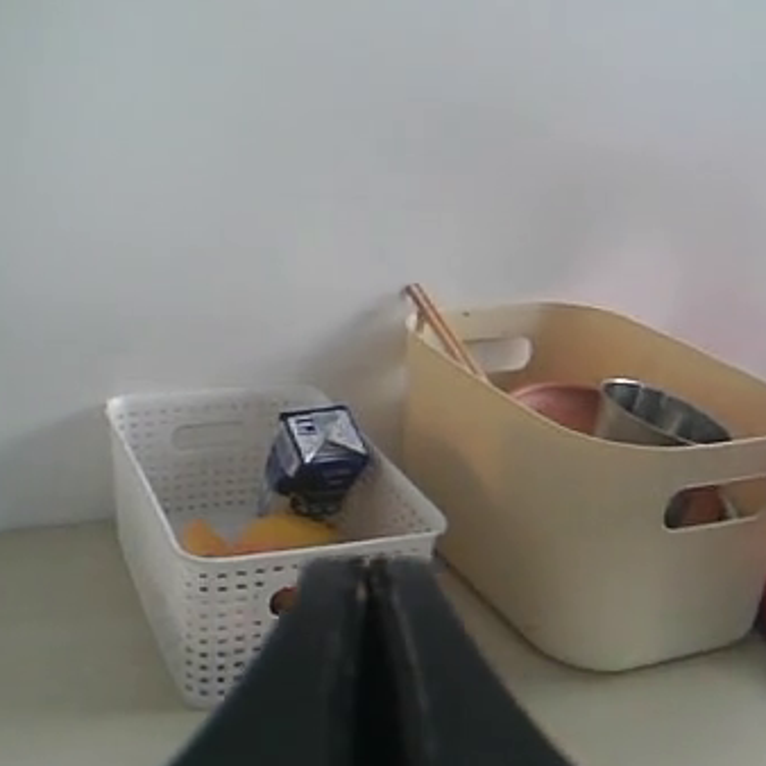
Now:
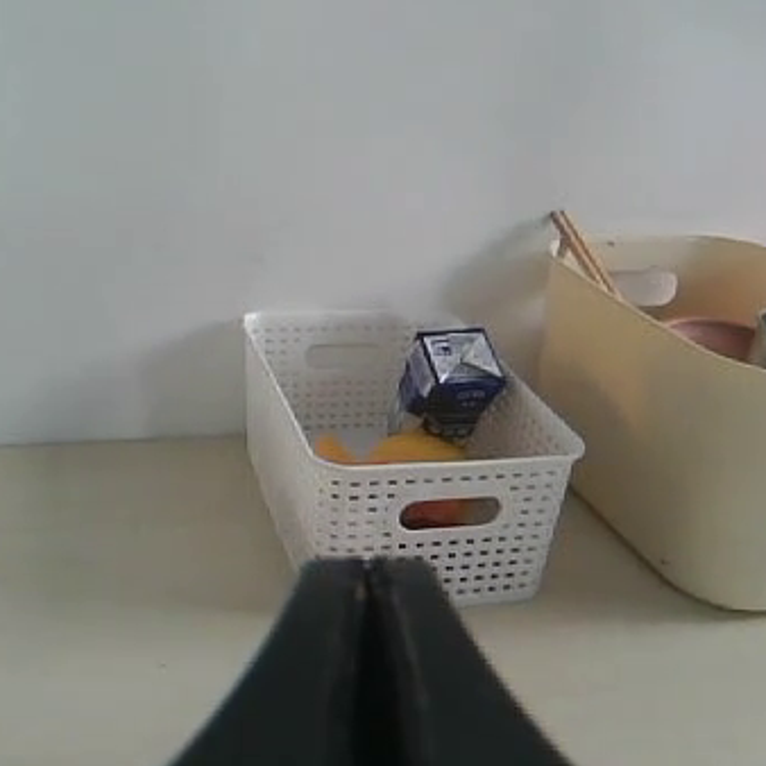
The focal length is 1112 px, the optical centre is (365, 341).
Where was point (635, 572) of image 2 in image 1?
[502, 639]
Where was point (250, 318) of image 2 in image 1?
[113, 403]
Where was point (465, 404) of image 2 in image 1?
[332, 482]
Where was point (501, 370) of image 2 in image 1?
[366, 447]
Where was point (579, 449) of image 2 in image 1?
[441, 525]
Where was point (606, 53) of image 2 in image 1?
[452, 135]
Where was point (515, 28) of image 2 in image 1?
[364, 114]
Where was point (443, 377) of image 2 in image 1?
[308, 457]
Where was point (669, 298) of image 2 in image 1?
[524, 363]
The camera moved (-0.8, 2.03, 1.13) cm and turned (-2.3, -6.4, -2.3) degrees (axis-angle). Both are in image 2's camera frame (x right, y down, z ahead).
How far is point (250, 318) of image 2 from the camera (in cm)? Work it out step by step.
Same point in image 1: (113, 403)
Lens distortion: small
With the camera's turn undone = (113, 403) rotated by (2.3, 6.4, 2.3) degrees = (240, 350)
Shift in y = 350 - 318 = 32 px
Pixels from centre = 350 - 341 = 9 px
Depth = (focal length · move down - pixels from centre · move ahead) / shift = (1112 · 2.03 - 9 · 1.13) / 32 = (2257.36 - 10.17) / 32 = 2247.19 / 32 = 70.2 cm
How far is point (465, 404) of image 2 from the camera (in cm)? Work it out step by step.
Same point in image 1: (332, 482)
Lens distortion: small
With the camera's turn undone = (332, 482) rotated by (2.3, 6.4, 2.3) degrees = (452, 438)
Shift in y = 438 - 404 = 34 px
Pixels from centre = 438 - 341 = 97 px
Depth = (focal length · move down - pixels from centre · move ahead) / shift = (1112 · 2.03 - 97 · 1.13) / 34 = (2257.36 - 109.61) / 34 = 2147.75 / 34 = 63.2 cm
